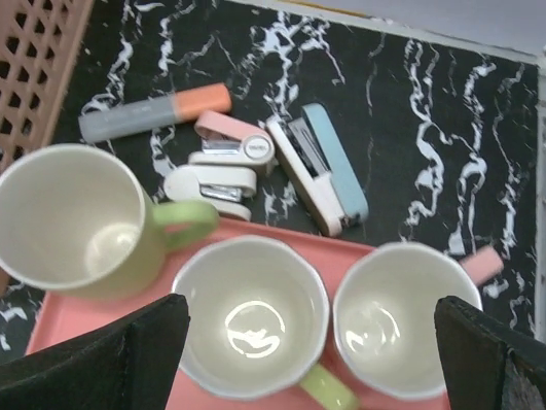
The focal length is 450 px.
If the yellow mug at [81, 241] is the target, is a leftward correction in the camera view the wrong move?
=> no
After a left-right mirror of this image, would the yellow mug at [81, 241] sit in the left or right half?
=> right
